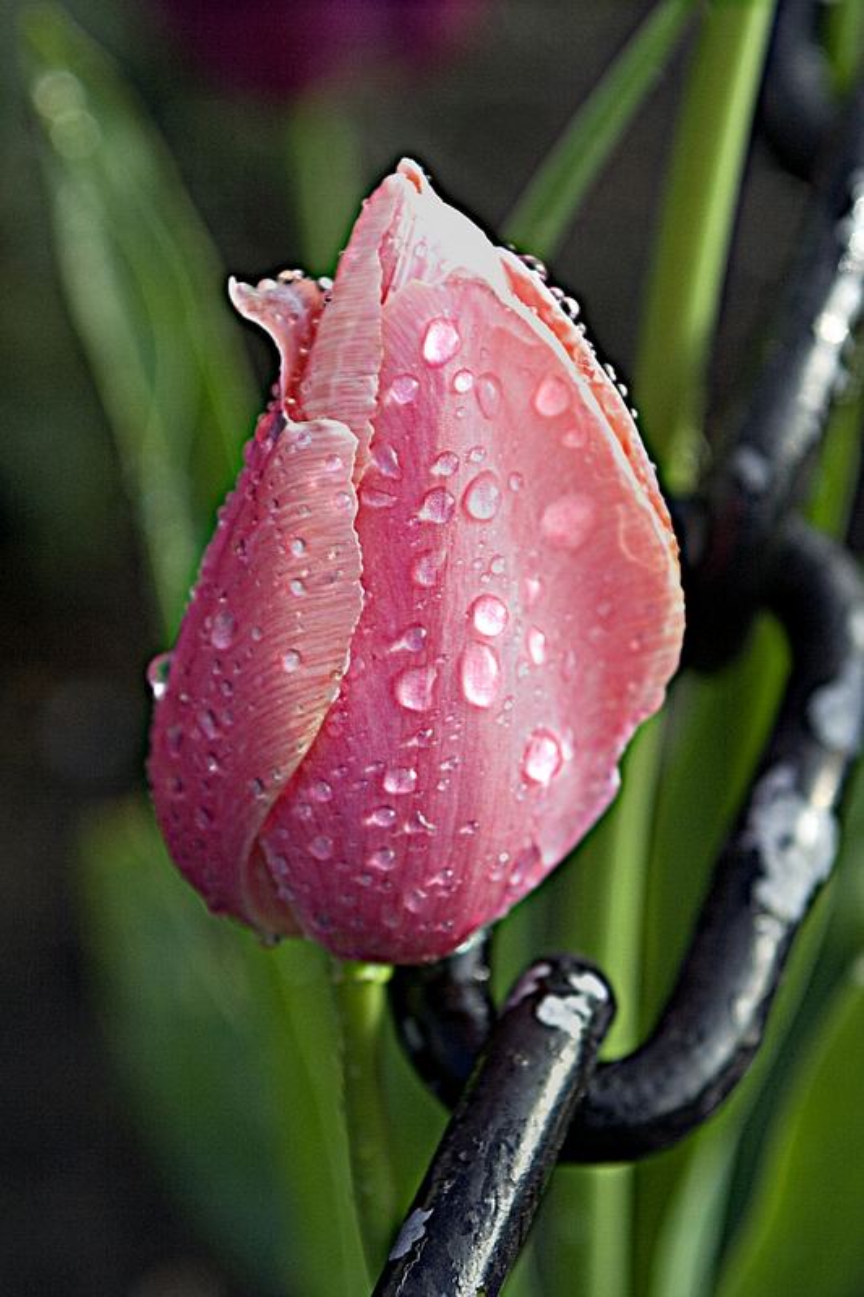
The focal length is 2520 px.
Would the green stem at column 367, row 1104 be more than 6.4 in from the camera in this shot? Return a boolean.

True

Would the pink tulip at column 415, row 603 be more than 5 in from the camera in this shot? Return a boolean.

True

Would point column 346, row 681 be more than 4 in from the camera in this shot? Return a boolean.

True

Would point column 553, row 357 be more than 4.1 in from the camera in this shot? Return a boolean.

True

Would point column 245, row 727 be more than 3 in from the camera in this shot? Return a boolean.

True

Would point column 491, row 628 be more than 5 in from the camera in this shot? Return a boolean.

True

